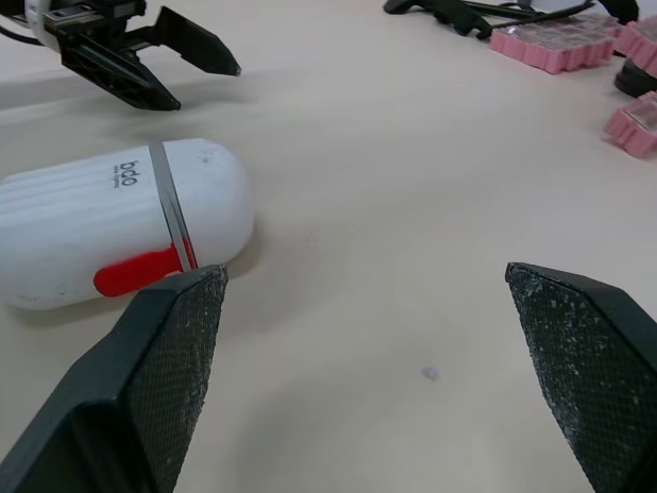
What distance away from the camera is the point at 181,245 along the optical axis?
176mm

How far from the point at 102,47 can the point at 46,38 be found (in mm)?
36

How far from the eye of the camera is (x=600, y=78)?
0.42 m

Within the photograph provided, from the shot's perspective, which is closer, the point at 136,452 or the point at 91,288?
the point at 136,452

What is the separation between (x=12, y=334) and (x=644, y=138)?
370mm

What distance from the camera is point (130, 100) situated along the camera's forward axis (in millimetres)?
302

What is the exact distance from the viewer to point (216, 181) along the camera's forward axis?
0.18m

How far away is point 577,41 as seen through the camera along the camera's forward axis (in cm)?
42.2

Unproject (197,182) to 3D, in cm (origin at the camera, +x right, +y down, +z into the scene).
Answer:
(-5.7, -2.8, 18.0)

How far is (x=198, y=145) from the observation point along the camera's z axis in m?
0.20

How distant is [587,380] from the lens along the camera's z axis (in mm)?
71

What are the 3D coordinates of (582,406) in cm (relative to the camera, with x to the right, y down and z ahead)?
(4.5, 2.9, 7.3)

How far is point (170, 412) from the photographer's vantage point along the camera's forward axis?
0.223ft

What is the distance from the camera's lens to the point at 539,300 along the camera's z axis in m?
0.09

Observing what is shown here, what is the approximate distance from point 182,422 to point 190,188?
4.84 inches

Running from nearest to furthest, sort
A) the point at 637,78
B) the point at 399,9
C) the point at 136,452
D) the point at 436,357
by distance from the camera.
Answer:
the point at 136,452 → the point at 436,357 → the point at 637,78 → the point at 399,9

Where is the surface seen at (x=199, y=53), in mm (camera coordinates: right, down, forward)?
(-107, -160, 342)

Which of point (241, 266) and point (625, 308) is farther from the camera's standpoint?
point (241, 266)

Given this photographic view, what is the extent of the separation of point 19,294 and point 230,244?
0.08m

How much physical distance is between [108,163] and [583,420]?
0.20 m

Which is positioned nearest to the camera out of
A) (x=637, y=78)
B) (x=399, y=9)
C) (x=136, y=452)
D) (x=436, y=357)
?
(x=136, y=452)

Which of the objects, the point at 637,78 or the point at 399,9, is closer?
the point at 637,78

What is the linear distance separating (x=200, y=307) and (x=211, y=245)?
0.338ft
